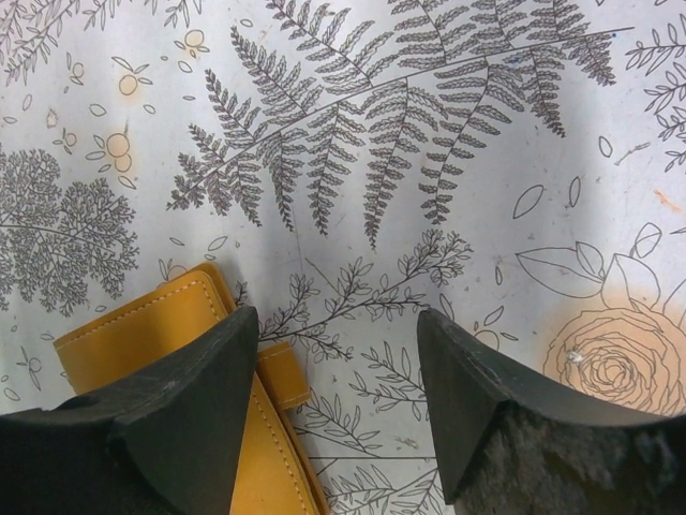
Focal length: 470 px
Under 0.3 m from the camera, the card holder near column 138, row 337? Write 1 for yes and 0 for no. 1
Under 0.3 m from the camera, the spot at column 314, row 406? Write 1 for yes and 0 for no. 1
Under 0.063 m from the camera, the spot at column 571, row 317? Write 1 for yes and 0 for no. 0
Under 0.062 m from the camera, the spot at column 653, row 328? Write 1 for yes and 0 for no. 0
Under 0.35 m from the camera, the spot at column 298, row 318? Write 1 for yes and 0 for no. 1
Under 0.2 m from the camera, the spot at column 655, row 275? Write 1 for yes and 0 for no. 1
